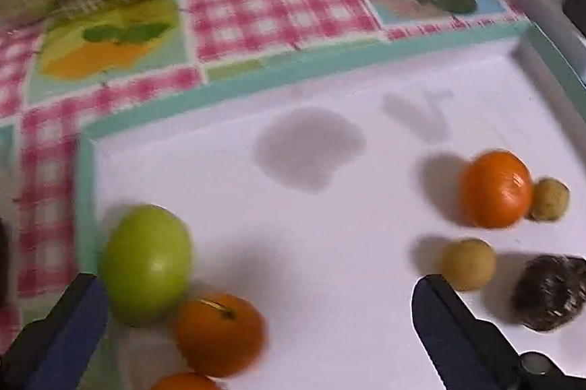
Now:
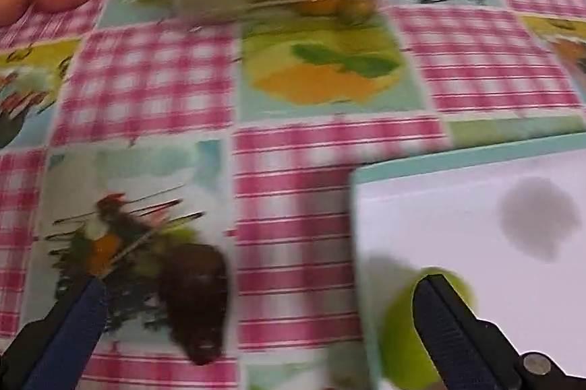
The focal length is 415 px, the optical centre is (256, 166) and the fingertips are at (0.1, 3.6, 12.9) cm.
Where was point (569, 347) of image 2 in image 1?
[347, 283]
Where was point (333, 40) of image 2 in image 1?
[119, 17]
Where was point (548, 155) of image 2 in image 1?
[313, 80]
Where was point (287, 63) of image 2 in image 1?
[74, 46]
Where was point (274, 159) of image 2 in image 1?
[49, 131]
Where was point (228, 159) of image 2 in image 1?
[17, 138]
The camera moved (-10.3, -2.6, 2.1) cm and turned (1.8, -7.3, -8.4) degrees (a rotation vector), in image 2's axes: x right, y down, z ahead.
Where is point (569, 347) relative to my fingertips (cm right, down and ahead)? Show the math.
In image 1: (347, 283)
Lens distortion: too large to triangulate
Estimated depth ≈ 15.1 cm
Right of the camera ≈ 16.0 cm
Down from the camera ≈ 9.3 cm
From the fingertips = (right, down, depth) − fingertips = (16.0, 9.3, 15.1) − (0.1, 3.6, 12.9) = (15.9, 5.7, 2.2) cm
Between the fingers? no
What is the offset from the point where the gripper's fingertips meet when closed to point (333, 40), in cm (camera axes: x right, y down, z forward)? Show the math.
In image 1: (119, 17)
Lens distortion: too large to triangulate
Estimated depth ≈ 27.8 cm
Right of the camera ≈ 5.4 cm
Down from the camera ≈ -8.8 cm
From the fingertips = (right, down, depth) − fingertips = (5.4, -8.8, 27.8) − (0.1, 3.6, 12.9) = (5.3, -12.4, 14.9) cm
Between the fingers? no
